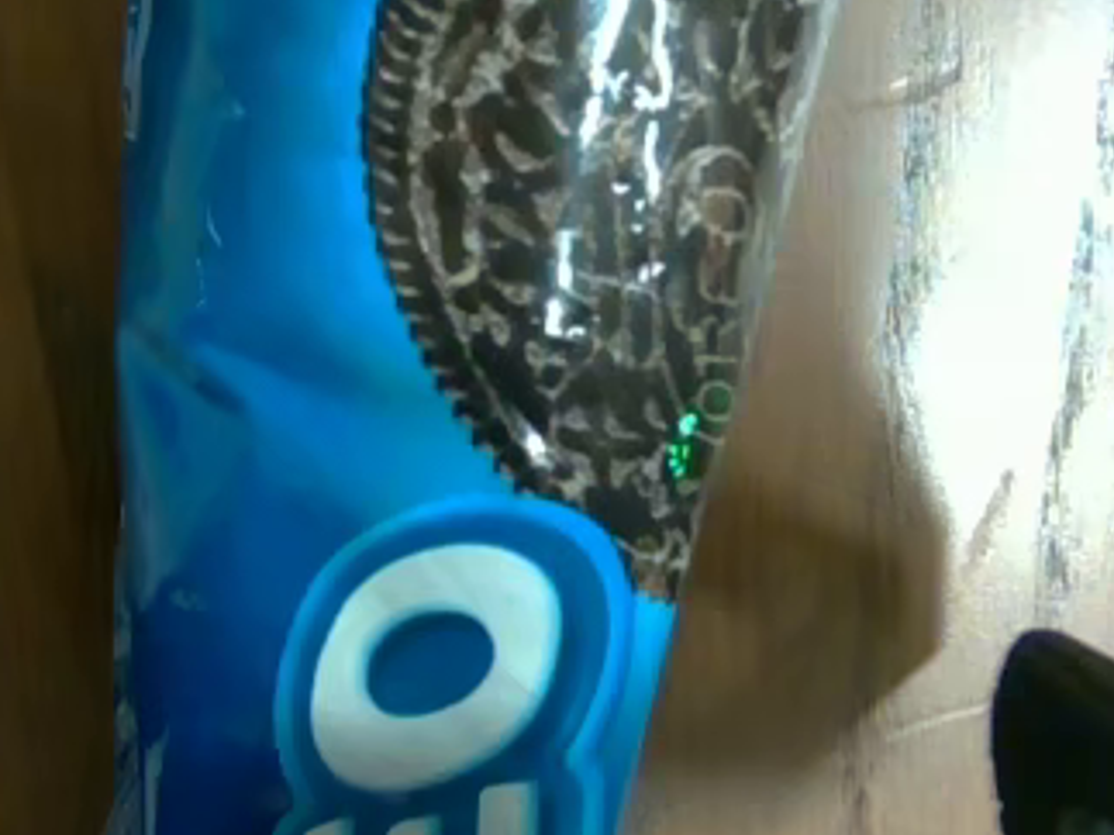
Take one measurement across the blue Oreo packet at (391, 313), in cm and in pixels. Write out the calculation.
Actual size ≈ 3.4 cm
Edge pixels: (121, 300), (751, 331)
Size in pixels = sqrt((751 - 121)^2 + (331 - 300)^2) = 631 px
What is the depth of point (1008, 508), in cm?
10.1
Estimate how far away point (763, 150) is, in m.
0.06
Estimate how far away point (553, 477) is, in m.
0.06
